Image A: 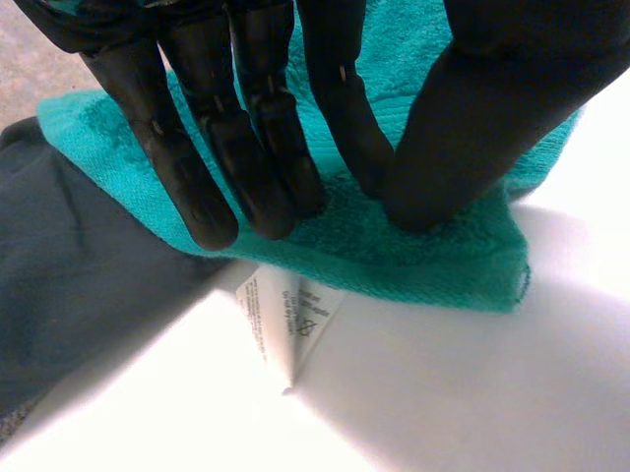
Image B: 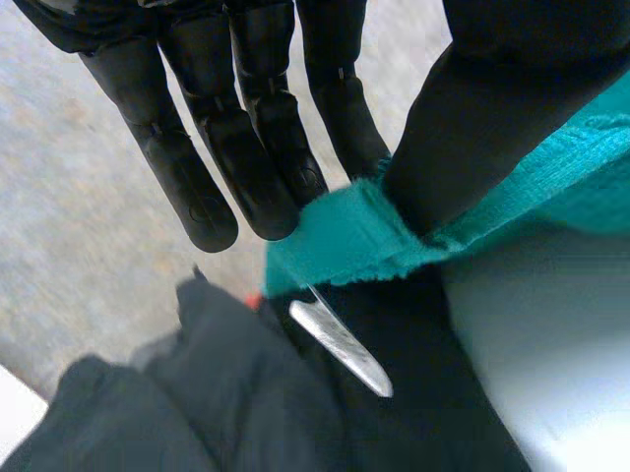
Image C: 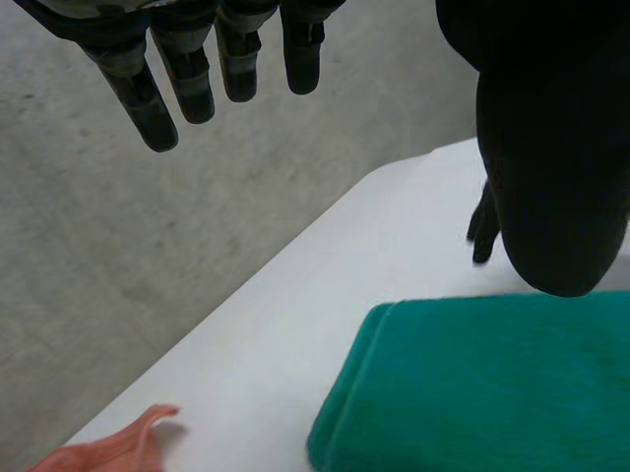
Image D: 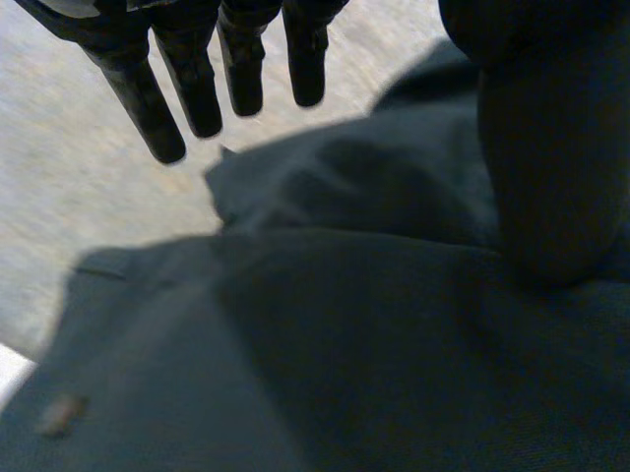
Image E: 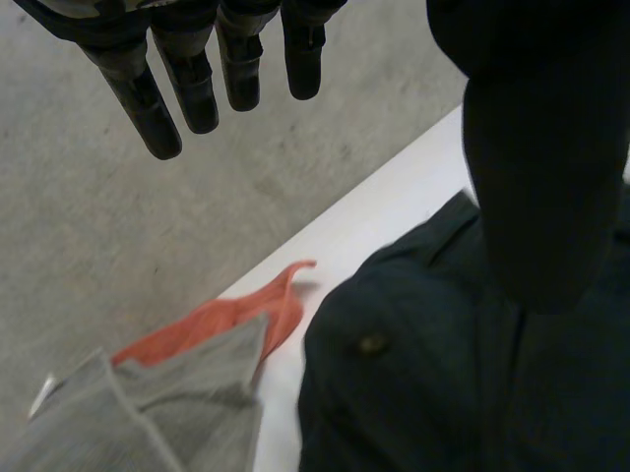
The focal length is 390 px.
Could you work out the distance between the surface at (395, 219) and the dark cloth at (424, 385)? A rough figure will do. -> Best guess: 37 centimeters.
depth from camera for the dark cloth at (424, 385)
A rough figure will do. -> 19 centimeters from the camera.
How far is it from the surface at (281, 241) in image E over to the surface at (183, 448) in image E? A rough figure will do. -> ~44 centimeters
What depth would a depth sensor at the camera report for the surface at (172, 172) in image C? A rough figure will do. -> I'd estimate 66 centimeters.
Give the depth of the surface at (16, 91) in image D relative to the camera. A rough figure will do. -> The depth is 41 centimeters.
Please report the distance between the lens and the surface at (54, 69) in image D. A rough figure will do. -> Around 42 centimeters.
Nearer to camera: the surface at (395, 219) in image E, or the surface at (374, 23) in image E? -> The surface at (395, 219) in image E is nearer the lens.
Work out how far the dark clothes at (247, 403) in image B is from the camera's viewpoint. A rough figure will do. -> Maybe 24 centimeters.
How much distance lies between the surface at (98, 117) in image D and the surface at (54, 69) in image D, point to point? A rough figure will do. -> About 6 centimeters apart.
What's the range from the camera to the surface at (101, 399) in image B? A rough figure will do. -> Close to 32 centimeters.
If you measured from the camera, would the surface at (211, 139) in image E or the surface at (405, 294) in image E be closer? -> It looks like the surface at (405, 294) in image E is nearer.
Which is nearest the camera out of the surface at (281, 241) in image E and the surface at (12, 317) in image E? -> Going with the surface at (12, 317) in image E.
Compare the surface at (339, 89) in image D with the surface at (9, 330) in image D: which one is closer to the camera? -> The surface at (9, 330) in image D, it seems.
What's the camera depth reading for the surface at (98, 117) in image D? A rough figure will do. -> 44 centimeters, roughly.
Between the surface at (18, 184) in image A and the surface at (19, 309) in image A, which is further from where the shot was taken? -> That's the surface at (18, 184) in image A.
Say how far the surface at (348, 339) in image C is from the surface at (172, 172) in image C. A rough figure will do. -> 44 centimeters or so.
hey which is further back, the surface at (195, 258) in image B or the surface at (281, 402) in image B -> The surface at (195, 258) in image B, I'd say.
